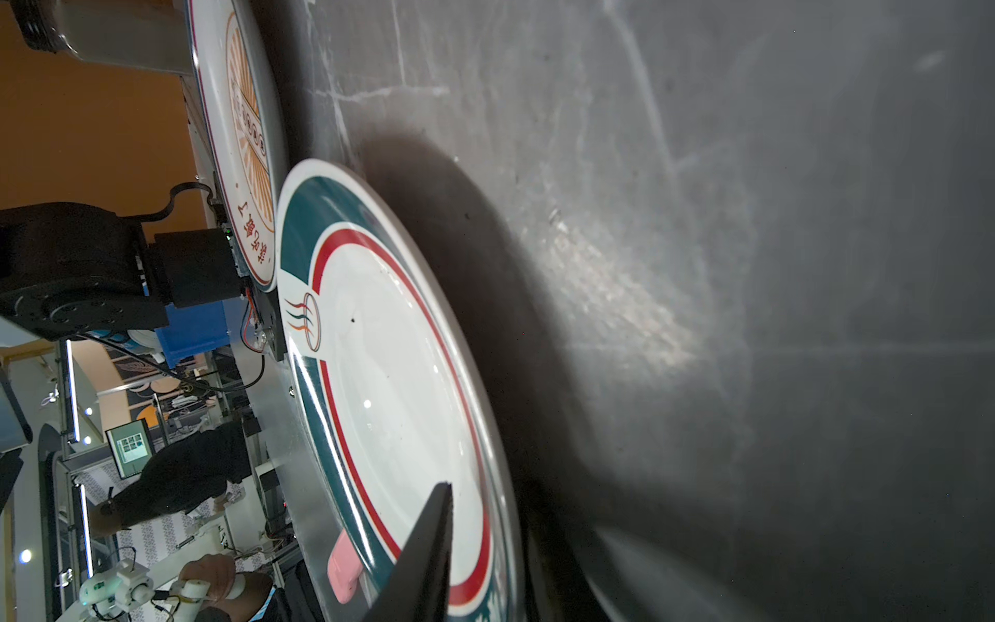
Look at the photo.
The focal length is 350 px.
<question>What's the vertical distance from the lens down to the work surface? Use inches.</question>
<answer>2.3 inches</answer>
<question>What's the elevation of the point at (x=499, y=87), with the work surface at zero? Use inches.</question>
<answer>0.0 inches</answer>
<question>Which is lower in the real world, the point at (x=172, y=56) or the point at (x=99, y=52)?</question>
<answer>The point at (x=172, y=56)</answer>
